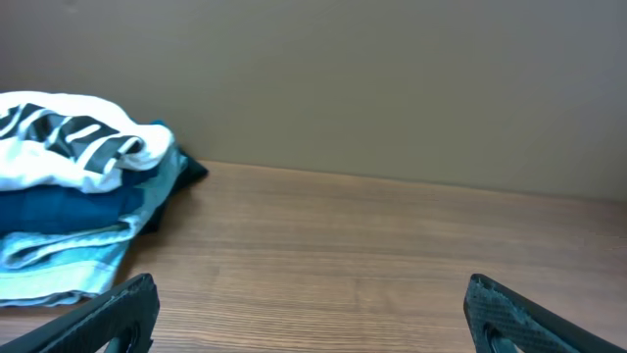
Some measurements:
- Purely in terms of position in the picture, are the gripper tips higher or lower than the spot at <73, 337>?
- Higher.
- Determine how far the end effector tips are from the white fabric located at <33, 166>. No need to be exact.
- Approximately 14in.
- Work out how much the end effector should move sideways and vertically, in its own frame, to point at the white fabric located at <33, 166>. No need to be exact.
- 11in left, then 2in down.
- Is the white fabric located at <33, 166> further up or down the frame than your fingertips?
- Up.
